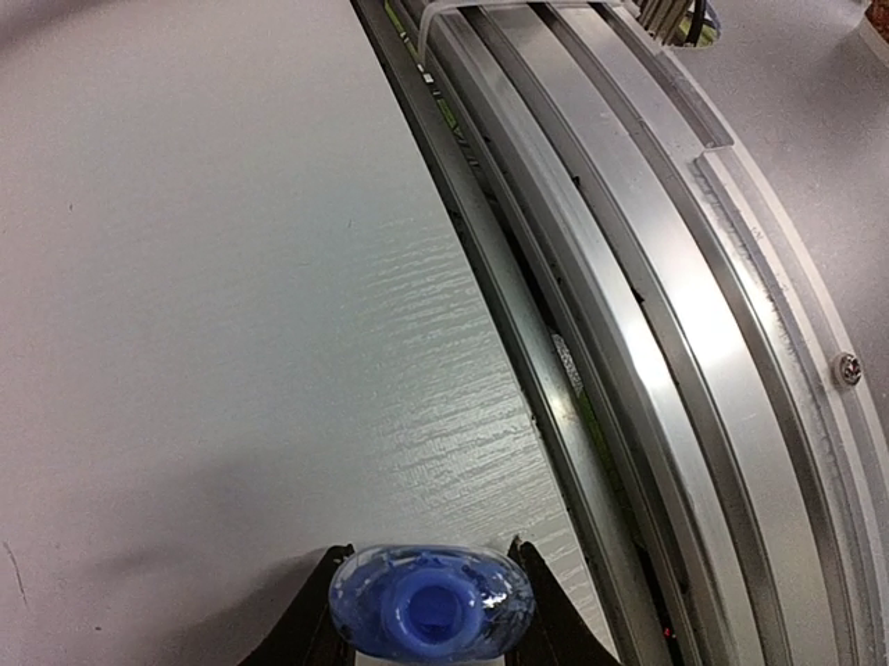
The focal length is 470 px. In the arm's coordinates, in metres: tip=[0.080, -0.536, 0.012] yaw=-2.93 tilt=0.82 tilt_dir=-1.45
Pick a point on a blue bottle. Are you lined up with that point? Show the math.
Blue bottle: pixel (431, 604)
Going straight down, the gripper lands at: (429, 569)
Offset right in the picture ≈ -0.002 m
Offset up in the picture ≈ -0.002 m
Picture right, in the arm's axes = (cos(yaw), sin(yaw)) = (cos(-2.93), sin(-2.93)) = (-0.978, -0.210)
Picture up, in the arm's axes = (-sin(yaw), cos(yaw)) = (0.210, -0.978)
Move = offset right * picture right + offset up * picture up = -0.002 * (-0.978, -0.210) + (-0.002) * (0.210, -0.978) = (0.002, 0.002) m
Goal = tip + move = (0.080, -0.536) + (0.002, 0.002) = (0.082, -0.534) m
Distance to move = sqrt(0.002^2 + 0.002^2) = 0.003 m
Lined up (within 0.02 m)? 0.003 < 0.02, so yes
